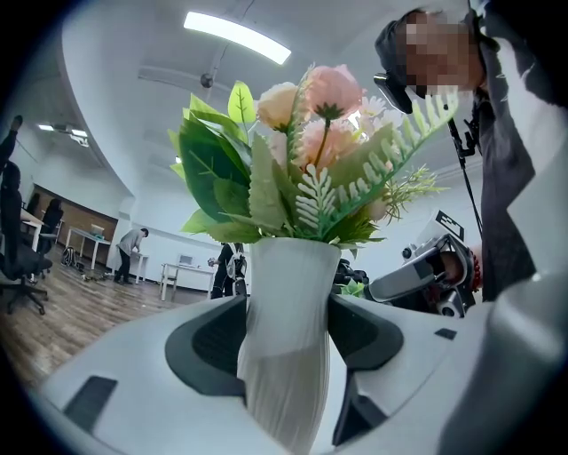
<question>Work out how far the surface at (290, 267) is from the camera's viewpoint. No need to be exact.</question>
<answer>9 centimetres</answer>
